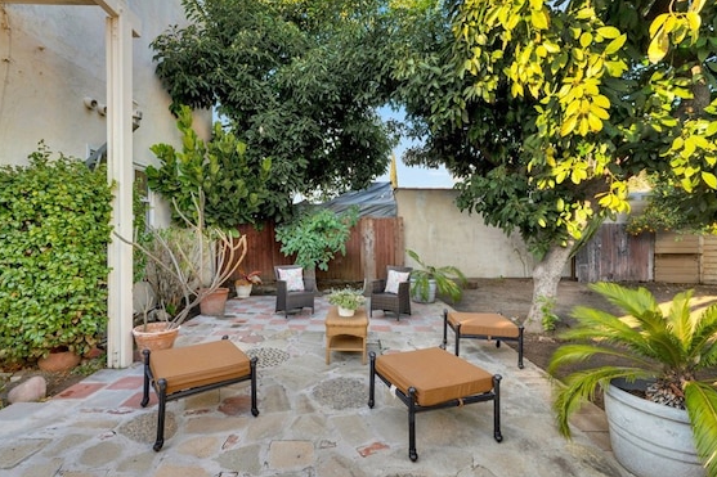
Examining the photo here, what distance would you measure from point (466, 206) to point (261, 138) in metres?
4.40

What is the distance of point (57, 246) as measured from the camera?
3286 mm

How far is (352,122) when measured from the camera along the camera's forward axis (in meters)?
8.15

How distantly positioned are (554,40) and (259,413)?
4.16 meters

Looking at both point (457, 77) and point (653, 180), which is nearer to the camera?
point (457, 77)

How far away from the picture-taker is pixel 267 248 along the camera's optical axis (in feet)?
28.3

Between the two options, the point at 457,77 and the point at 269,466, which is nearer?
the point at 269,466

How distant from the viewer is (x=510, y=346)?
15.6 ft

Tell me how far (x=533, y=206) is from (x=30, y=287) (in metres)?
5.74

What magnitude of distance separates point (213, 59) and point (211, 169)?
242 centimetres

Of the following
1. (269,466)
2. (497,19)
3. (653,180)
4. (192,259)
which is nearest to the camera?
(269,466)

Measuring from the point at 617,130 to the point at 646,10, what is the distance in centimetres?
152

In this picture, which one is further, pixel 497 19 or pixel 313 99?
pixel 313 99

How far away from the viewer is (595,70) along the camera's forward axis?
2.86 meters

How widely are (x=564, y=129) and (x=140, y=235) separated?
17.2 feet

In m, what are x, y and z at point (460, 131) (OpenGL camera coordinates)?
(1.70, 1.81, -5.85)

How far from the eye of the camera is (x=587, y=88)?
287 cm

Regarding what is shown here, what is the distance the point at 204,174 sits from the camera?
648cm

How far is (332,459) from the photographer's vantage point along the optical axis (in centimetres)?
231

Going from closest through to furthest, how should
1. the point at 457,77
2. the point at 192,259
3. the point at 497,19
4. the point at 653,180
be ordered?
the point at 497,19, the point at 457,77, the point at 192,259, the point at 653,180

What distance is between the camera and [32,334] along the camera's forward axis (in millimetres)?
3148

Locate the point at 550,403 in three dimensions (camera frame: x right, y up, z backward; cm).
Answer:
(173, -149, -318)

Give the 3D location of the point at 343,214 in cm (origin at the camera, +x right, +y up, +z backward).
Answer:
(-42, 63, -865)
